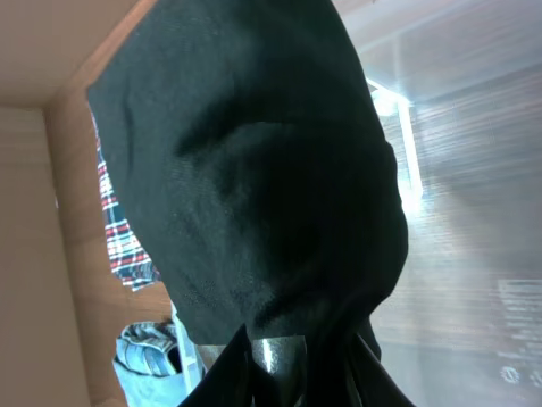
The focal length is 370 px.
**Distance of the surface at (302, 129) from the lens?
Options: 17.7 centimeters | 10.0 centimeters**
10.0 centimeters

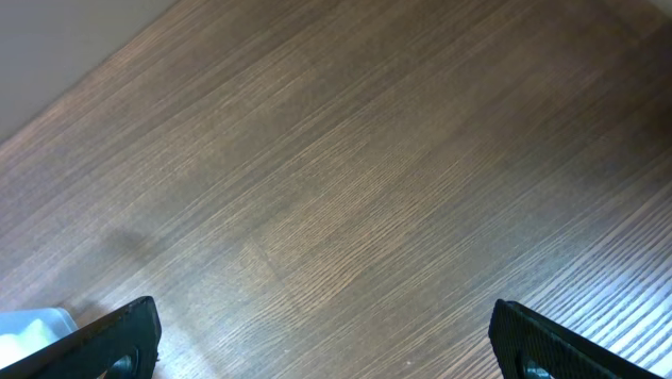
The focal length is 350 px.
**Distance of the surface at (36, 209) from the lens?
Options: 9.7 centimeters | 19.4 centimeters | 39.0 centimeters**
39.0 centimeters

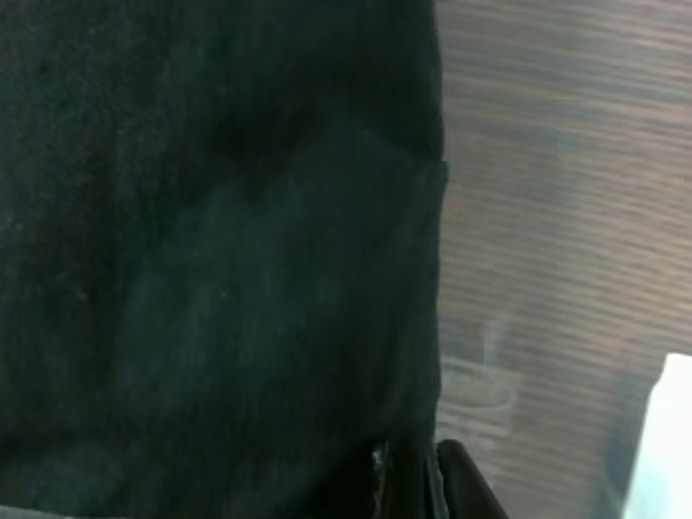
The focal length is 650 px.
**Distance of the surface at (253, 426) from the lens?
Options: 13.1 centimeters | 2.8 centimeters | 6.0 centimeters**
13.1 centimeters

